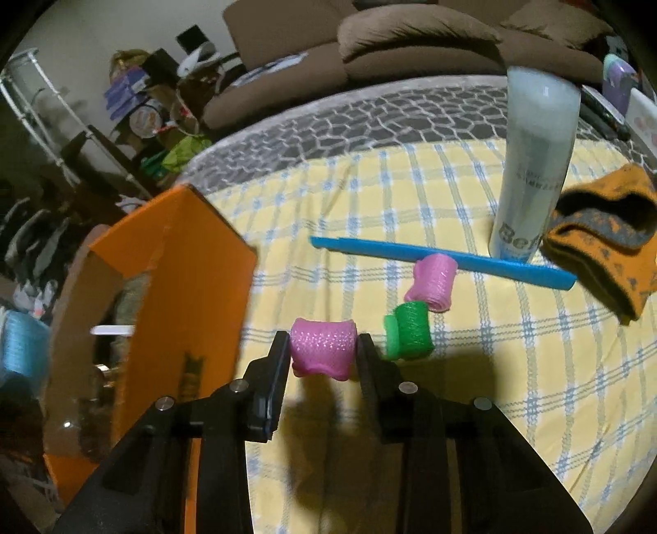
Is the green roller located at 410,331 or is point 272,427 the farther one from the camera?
The green roller located at 410,331 is further away.
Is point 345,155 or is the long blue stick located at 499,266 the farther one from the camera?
Point 345,155 is further away.
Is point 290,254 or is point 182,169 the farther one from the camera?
Point 182,169 is further away.
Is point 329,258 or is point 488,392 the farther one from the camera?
Point 329,258 is further away.
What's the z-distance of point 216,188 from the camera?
Roughly 32.9 cm.
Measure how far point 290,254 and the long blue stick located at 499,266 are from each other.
It's about 15.5 cm.
